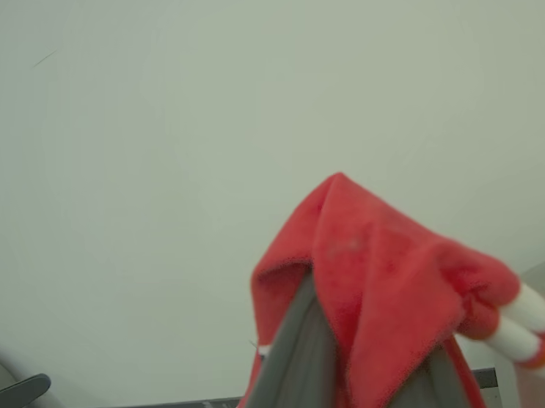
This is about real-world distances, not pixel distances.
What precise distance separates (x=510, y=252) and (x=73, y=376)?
1.064 meters

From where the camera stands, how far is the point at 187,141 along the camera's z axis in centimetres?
61.7

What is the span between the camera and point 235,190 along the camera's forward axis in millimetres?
623

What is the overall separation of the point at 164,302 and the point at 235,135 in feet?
1.326

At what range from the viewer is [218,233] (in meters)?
0.672

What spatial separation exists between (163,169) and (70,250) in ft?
1.061

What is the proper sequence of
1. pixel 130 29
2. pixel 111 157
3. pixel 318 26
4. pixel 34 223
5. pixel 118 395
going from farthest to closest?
pixel 118 395 → pixel 34 223 → pixel 111 157 → pixel 130 29 → pixel 318 26

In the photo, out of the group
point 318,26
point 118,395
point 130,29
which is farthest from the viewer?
point 118,395

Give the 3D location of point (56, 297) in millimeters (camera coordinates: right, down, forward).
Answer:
(-478, 210, 904)

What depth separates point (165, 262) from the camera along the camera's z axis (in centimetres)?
74.6

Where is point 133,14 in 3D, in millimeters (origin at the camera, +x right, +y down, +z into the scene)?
(-197, -274, 556)

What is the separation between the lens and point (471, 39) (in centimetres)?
40.4

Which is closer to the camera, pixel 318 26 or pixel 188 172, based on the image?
pixel 318 26

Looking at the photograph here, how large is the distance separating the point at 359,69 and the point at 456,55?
124mm

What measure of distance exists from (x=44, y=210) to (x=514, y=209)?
0.861m

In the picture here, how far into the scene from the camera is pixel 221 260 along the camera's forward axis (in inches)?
27.34

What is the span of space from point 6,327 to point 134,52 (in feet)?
2.742

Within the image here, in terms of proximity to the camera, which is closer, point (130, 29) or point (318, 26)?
point (318, 26)

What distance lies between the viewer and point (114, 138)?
66.5 centimetres

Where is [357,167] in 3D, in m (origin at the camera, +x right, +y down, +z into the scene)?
(0.127, -0.055, 0.526)

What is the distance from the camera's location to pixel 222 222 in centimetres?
65.9

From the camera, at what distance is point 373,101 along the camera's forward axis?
1.575ft

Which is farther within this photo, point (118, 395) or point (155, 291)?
point (118, 395)
